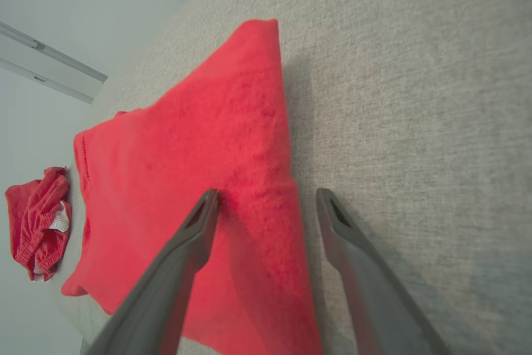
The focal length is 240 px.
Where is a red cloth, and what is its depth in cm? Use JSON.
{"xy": [34, 197], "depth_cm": 41.1}
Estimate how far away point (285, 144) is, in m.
0.108
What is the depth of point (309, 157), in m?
0.123
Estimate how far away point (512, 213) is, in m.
0.073
